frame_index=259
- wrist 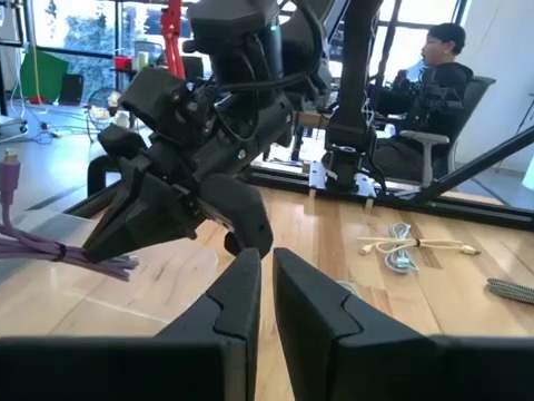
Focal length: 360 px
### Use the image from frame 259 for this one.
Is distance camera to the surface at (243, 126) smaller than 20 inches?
yes

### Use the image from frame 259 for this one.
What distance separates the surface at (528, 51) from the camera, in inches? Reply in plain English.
Maybe 150.7 inches.

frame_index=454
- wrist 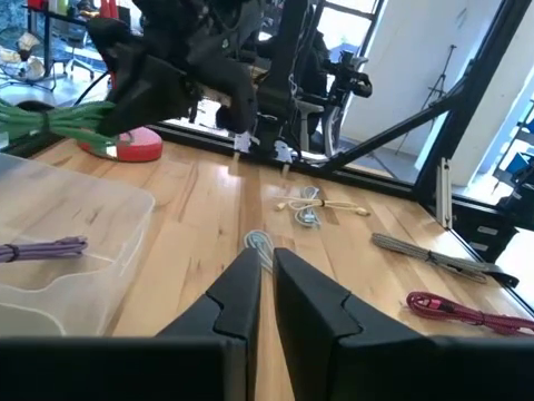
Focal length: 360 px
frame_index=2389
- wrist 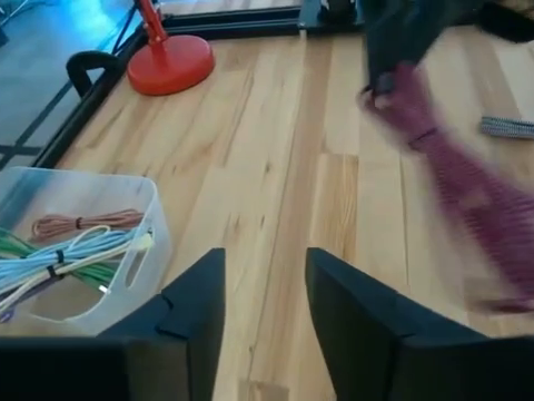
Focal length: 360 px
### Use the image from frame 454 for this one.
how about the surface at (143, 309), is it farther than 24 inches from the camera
no

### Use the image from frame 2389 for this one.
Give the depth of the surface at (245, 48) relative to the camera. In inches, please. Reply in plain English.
The depth is 24.8 inches.

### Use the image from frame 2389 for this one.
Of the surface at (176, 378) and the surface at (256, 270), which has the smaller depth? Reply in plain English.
Pretty sure it's the surface at (176, 378).

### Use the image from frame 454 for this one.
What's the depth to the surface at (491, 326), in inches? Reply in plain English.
Looks like 17.3 inches.

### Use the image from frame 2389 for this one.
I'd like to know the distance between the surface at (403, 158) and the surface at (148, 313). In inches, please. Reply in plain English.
Looks like 15.8 inches.

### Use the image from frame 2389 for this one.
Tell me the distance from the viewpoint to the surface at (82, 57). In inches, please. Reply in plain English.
Close to 23.5 inches.

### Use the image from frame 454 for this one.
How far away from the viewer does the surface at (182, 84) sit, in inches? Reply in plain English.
Maybe 11.6 inches.

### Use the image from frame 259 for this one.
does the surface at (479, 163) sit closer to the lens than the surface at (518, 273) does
no

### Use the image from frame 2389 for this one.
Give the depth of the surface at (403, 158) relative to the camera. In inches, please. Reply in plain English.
Its depth is about 16.5 inches.

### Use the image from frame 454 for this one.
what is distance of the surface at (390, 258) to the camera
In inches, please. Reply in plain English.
Approximately 21.3 inches.

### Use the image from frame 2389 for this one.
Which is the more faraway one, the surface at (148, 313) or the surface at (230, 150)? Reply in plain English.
The surface at (230, 150), it's more distant.

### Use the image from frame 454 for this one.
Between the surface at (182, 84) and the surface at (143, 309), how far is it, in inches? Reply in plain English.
Around 7.8 inches.

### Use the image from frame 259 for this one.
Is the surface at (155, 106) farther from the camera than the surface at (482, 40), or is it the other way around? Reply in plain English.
Looks like the surface at (482, 40).

